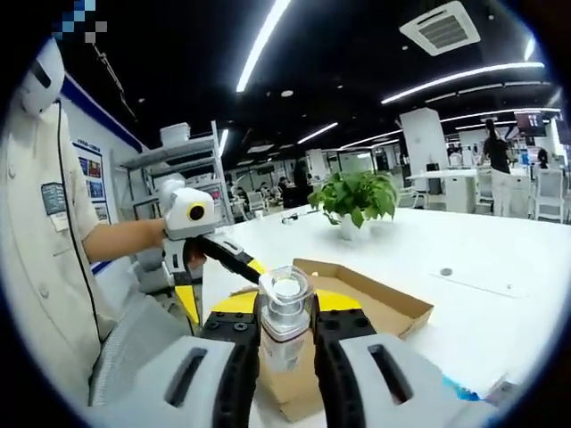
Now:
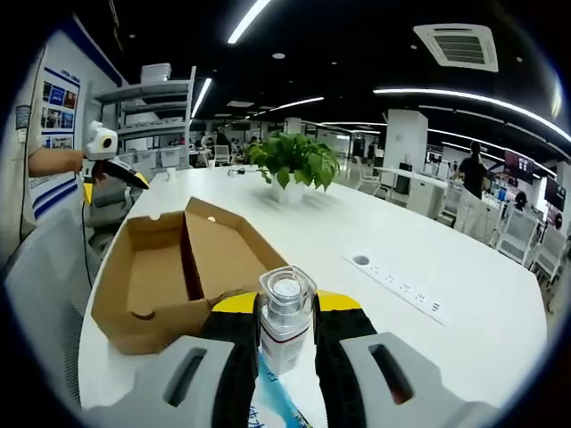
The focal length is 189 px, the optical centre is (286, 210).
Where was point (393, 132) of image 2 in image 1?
[411, 136]
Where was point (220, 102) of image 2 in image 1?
[241, 150]
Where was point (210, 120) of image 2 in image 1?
[234, 170]
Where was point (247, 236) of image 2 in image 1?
[353, 281]
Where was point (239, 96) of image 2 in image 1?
[258, 141]
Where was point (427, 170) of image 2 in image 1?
[453, 163]
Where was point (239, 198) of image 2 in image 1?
[312, 245]
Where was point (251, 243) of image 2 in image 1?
[359, 286]
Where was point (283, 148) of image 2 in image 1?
[350, 190]
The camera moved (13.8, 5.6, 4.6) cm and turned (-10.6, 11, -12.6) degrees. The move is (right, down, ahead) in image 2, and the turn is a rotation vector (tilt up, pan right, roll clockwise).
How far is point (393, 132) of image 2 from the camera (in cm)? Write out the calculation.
Match in image 1: (411, 136)
Lens distortion: too large to triangulate
Depth ≈ 465.7 cm
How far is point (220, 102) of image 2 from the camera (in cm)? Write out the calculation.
Match in image 1: (241, 150)
Lens distortion: too large to triangulate
Depth ≈ 511.8 cm
